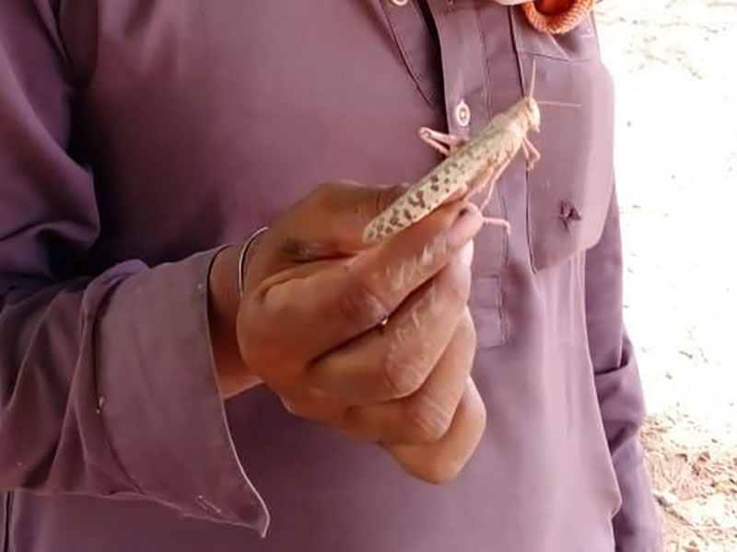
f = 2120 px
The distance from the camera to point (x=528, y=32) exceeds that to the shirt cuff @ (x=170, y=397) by 0.127 m.
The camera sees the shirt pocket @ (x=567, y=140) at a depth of 0.996 m.
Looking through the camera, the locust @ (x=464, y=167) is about 0.812 m away.
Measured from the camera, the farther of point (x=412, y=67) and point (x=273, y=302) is point (x=412, y=67).
